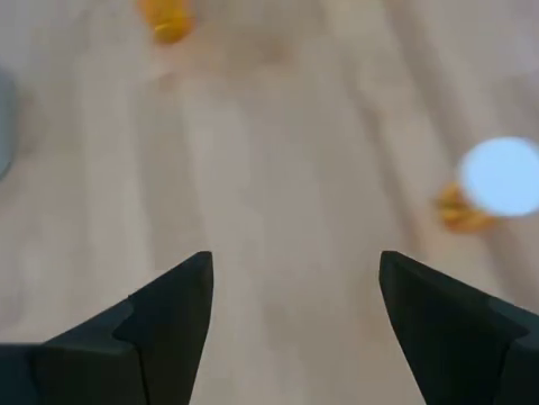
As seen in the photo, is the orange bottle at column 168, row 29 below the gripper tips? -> No.
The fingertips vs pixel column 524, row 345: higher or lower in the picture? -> Higher.
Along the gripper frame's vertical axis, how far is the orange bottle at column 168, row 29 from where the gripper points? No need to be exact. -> Up 9 cm.
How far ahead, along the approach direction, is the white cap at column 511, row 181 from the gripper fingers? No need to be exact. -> Roughly 9 cm.
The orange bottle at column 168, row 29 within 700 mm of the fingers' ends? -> Yes.
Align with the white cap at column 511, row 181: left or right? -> Right.
